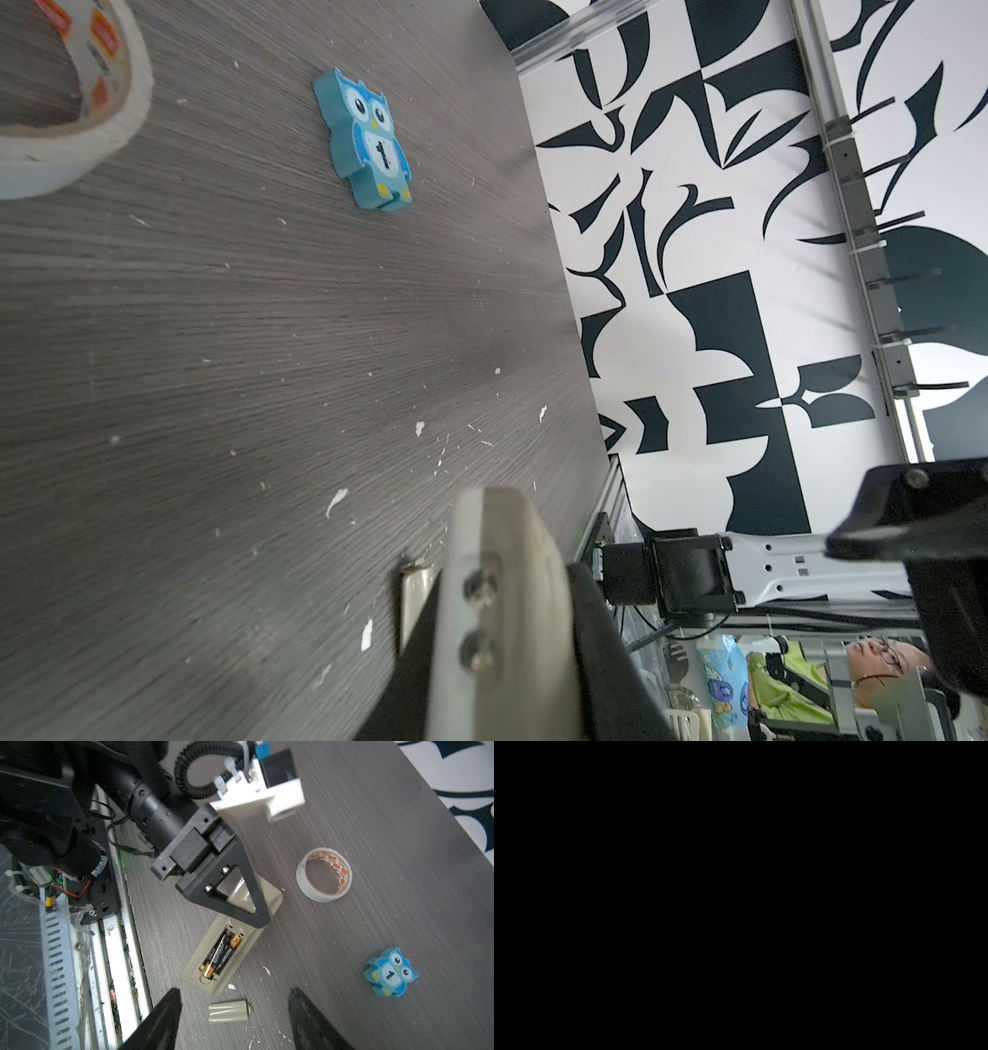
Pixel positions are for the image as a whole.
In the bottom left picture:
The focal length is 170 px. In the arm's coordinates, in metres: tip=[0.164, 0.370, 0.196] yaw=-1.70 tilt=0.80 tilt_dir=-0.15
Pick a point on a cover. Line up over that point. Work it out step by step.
Cover: pixel (228, 1010)
Going straight down, the gripper lands at: (231, 979)
Gap right in the picture ≈ -0.004 m
Gap up in the picture ≈ -0.047 m
Picture right, in the arm's axes = (cos(yaw), sin(yaw)) = (cos(-1.70), sin(-1.70)) = (-0.129, -0.992)
Picture up, in the arm's axes = (-sin(yaw), cos(yaw)) = (0.992, -0.129)
Move = gap right × picture right + gap up × picture up = -0.004 × (-0.129, -0.992) + (-0.047) × (0.992, -0.129) = (-0.046, 0.010) m
Goal = tip + move = (0.164, 0.370) + (-0.046, 0.010) = (0.118, 0.380) m
Length of the move = √((-0.046)² + 0.010²) = 0.047 m
Lined up already (within 0.02 m)? 0.047 ≥ 0.02, so no
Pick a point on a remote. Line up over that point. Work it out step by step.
Remote: pixel (247, 949)
Going straight down, the gripper lands at: (231, 979)
Gap right in the picture ≈ 0.015 m
Gap up in the picture ≈ 0.029 m
Picture right, in the arm's axes = (cos(yaw), sin(yaw)) = (cos(-1.70), sin(-1.70)) = (-0.129, -0.992)
Picture up, in the arm's axes = (-sin(yaw), cos(yaw)) = (0.992, -0.129)
Move = gap right × picture right + gap up × picture up = 0.015 × (-0.129, -0.992) + 0.029 × (0.992, -0.129) = (0.027, -0.019) m
Goal = tip + move = (0.164, 0.370) + (0.027, -0.019) = (0.191, 0.351) m
Length of the move = √(0.027² + (-0.019)²) = 0.033 m
Lined up already (within 0.02 m)? 0.033 ≥ 0.02, so no
